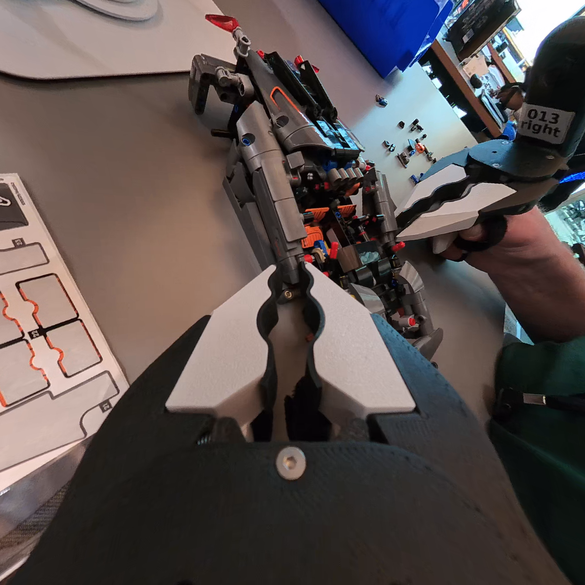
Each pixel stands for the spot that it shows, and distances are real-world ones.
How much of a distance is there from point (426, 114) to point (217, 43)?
1.475ft

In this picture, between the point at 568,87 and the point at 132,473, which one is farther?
the point at 568,87

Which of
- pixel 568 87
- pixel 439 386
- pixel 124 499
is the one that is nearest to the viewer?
pixel 124 499

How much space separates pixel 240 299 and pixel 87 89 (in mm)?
179

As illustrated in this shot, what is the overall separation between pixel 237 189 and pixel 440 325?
0.805 feet

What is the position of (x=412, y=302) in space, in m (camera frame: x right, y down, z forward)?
(0.091, 0.008, 0.186)

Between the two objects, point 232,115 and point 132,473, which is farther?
point 232,115

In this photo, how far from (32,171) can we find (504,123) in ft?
6.924

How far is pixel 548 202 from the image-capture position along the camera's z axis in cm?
168.1

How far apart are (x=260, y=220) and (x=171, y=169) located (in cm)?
7.0

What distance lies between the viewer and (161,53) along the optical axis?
0.193 meters

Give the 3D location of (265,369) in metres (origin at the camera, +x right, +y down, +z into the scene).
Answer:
(-0.008, 0.023, 0.073)

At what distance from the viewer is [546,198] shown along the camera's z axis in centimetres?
165.5

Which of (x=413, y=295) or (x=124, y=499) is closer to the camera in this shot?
(x=124, y=499)

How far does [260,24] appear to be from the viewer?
28.9 centimetres

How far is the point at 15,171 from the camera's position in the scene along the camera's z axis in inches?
4.81

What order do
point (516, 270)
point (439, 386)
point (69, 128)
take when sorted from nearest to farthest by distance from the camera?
1. point (439, 386)
2. point (69, 128)
3. point (516, 270)

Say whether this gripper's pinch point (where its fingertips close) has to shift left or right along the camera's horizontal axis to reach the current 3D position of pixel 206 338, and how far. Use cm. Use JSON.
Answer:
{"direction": "left", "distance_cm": 3.0}

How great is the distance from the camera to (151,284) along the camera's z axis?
5.37 inches

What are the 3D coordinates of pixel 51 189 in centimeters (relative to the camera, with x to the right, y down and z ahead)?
(-12.5, -5.3, 12.7)

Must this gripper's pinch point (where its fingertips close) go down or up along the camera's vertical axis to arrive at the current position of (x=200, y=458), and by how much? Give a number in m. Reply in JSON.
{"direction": "down", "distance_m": 0.049}

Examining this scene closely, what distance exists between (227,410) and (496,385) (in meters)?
0.343

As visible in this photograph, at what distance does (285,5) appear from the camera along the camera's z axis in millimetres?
341

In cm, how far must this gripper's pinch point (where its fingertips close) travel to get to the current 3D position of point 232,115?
12.9

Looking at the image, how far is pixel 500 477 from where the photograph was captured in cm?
5.0

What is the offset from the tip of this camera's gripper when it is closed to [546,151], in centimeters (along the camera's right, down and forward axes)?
(22.7, -11.0, 6.8)

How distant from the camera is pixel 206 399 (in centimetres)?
6.5
